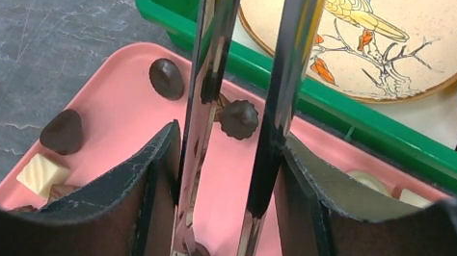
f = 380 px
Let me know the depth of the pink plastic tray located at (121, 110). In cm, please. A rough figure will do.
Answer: 31 cm
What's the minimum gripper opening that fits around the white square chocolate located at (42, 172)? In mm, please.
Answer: 25 mm
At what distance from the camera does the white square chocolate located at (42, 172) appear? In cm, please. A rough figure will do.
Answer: 27 cm
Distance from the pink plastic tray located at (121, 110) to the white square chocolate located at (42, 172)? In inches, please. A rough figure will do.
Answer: 3 in
